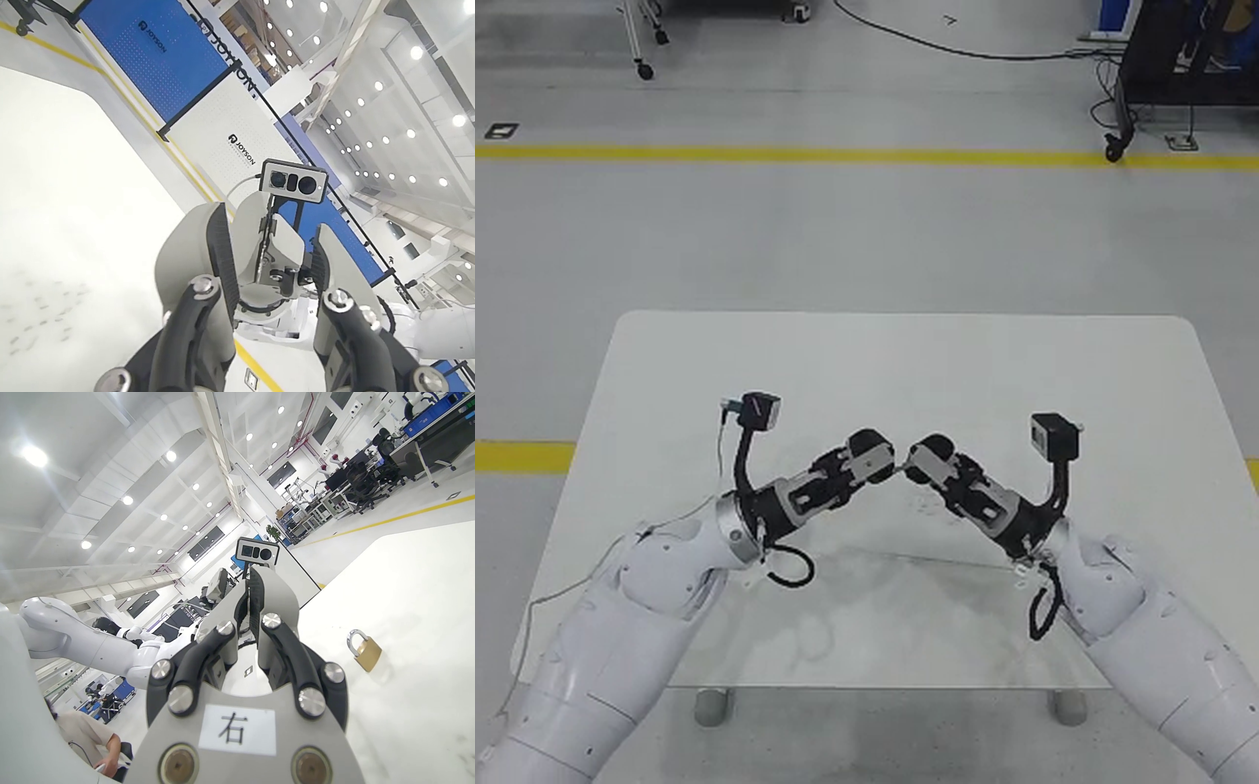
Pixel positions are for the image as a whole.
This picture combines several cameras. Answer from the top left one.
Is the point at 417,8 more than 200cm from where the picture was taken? Yes.
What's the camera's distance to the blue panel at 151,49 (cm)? About 321.3cm.
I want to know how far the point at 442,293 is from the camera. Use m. About 5.588m.
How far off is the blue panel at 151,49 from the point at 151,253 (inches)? About 128.3in.
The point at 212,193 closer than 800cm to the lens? Yes.
